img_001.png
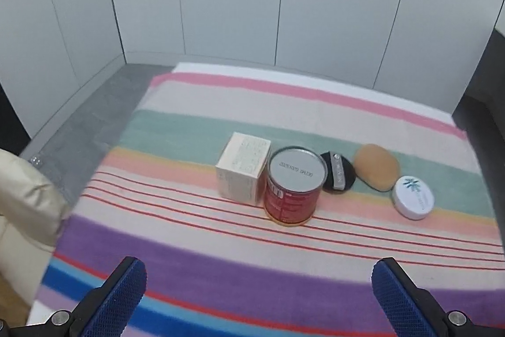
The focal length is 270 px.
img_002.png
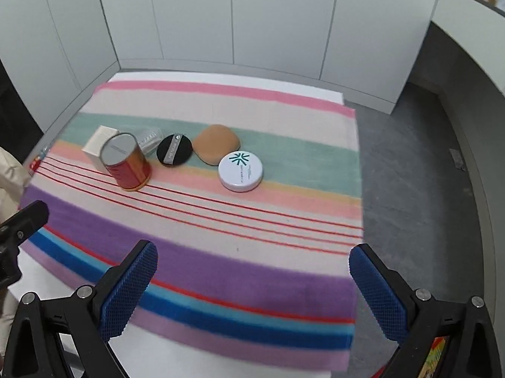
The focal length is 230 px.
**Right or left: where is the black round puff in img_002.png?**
left

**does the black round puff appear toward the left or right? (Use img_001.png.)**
right

